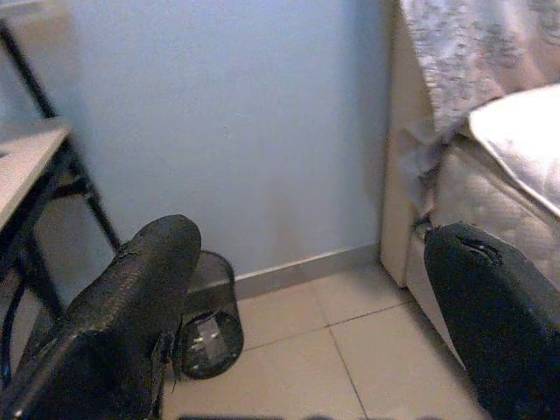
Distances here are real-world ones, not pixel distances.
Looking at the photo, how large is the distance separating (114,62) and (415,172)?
2.071 feet

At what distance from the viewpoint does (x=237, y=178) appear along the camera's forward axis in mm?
842

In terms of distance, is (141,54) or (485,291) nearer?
(485,291)

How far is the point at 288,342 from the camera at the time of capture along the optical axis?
954 mm

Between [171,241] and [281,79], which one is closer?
[171,241]

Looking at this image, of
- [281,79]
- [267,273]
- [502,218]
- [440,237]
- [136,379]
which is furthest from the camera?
[267,273]

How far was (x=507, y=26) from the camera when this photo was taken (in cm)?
61.6

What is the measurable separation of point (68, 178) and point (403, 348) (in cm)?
85.5

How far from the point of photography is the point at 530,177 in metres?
0.543

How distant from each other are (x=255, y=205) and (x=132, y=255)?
822 mm

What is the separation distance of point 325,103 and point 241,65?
0.206 meters

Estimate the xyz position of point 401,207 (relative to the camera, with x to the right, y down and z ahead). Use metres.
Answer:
(0.300, -0.005, 0.905)

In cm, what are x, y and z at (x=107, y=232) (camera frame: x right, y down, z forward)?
(-36.4, 4.7, 73.9)

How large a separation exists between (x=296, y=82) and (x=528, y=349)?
2.462 ft

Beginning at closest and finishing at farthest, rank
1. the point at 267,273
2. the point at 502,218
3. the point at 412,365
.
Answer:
the point at 502,218, the point at 412,365, the point at 267,273

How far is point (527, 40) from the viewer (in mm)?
639

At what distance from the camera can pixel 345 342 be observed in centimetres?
93.3

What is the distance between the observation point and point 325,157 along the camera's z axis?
2.850 feet

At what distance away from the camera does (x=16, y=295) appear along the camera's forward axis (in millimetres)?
705

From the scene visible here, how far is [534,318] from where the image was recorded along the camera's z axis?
0.201 feet

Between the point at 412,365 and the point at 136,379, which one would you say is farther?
the point at 412,365

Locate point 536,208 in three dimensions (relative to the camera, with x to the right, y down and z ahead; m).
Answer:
(0.385, -0.002, 0.537)

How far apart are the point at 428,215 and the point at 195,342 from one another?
650 millimetres
